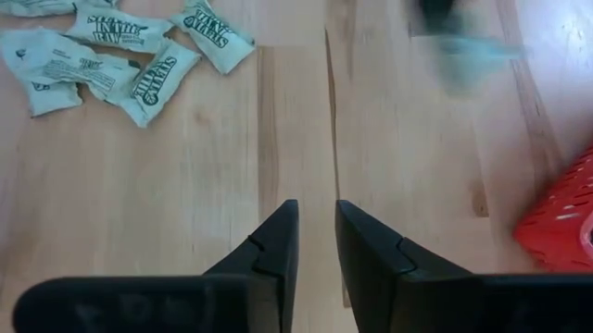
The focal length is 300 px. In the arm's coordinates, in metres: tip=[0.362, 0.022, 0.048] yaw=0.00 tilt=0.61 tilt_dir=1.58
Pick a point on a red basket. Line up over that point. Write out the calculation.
Red basket: at (552, 231)
Spot straight below the gripper: (315, 225)
Gap right in the image ≈ 0.106 m
Gap up in the image ≈ -0.005 m
Image right, in the arm's axes = (cos(yaw), sin(yaw)) = (cos(0.00), sin(0.00)) = (1.000, 0.000)
Image up, in the arm's axes = (-sin(yaw), cos(yaw)) = (0.000, 1.000)
Move = gap right × image right + gap up × image up = 0.106 × (1.000, 0.000) + (-0.005) × (0.000, 1.000) = (0.106, -0.005) m
Goal = tip + move = (0.362, 0.022) + (0.106, -0.005) = (0.468, 0.017) m
Distance to move = √(0.106² + (-0.005)²) = 0.106 m
Lined up before the move (within 0.02 m)? 0.106 ≥ 0.02, so no
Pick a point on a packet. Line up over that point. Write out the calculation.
Packet: at (225, 43)
Spot straight below the gripper: (315, 225)
Gap right in the image ≈ -0.051 m
Gap up in the image ≈ 0.105 m
Image right, in the arm's axes = (cos(yaw), sin(yaw)) = (cos(0.00), sin(0.00)) = (1.000, 0.000)
Image up, in the arm's axes = (-sin(yaw), cos(yaw)) = (0.000, 1.000)
Move = gap right × image right + gap up × image up = -0.051 × (1.000, 0.000) + 0.105 × (0.000, 1.000) = (-0.051, 0.105) m
Goal = tip + move = (0.362, 0.022) + (-0.051, 0.105) = (0.311, 0.127) m
Distance to move = √((-0.051)² + 0.105²) = 0.117 m
Lined up before the move (within 0.02 m)? 0.117 ≥ 0.02, so no
